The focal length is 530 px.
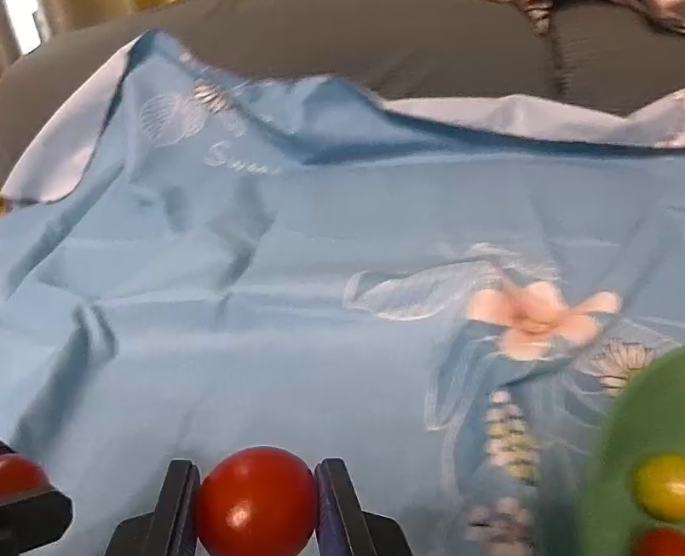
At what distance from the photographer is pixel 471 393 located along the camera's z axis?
0.276m

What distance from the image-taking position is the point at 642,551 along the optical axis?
0.615 ft

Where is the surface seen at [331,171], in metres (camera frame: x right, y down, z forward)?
(-0.010, -0.115, 0.561)

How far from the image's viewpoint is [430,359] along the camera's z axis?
31.4 cm

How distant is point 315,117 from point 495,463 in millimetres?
419

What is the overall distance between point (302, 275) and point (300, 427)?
0.114 meters

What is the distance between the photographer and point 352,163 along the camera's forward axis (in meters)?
0.576

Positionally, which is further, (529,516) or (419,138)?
(419,138)

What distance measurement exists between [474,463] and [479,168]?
36.7 cm

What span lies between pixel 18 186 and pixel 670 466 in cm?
74.8

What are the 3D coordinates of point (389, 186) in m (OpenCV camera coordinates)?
(0.048, -0.091, 0.519)

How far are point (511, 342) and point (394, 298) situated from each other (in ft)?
0.278

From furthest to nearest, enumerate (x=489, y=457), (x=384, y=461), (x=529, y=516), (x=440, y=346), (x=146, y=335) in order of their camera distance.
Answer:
(x=146, y=335) > (x=440, y=346) > (x=384, y=461) > (x=489, y=457) > (x=529, y=516)

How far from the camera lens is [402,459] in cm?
26.5

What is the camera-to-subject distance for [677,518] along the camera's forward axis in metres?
0.199

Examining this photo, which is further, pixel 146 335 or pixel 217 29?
pixel 217 29

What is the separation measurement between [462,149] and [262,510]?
52.9cm

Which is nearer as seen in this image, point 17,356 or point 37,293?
point 17,356

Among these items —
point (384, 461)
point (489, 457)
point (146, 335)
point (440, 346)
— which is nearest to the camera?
point (489, 457)

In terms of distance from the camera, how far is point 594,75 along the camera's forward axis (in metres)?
0.531

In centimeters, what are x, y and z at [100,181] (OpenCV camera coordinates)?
(-27.3, -11.7, 55.1)

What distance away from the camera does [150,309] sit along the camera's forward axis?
351mm

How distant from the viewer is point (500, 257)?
0.390m
